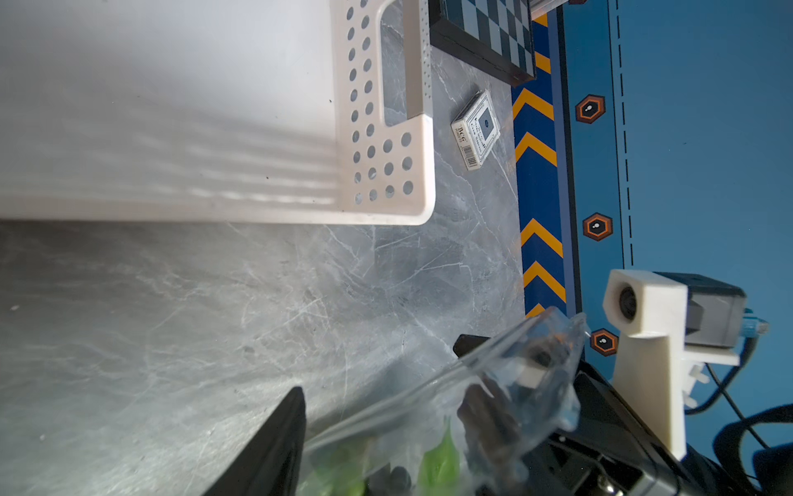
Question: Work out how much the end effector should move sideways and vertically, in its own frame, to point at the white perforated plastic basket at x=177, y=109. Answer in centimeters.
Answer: Shift 11.3 cm left and 8.1 cm up.

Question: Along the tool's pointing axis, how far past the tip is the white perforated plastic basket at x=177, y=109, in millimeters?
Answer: 101 mm more.

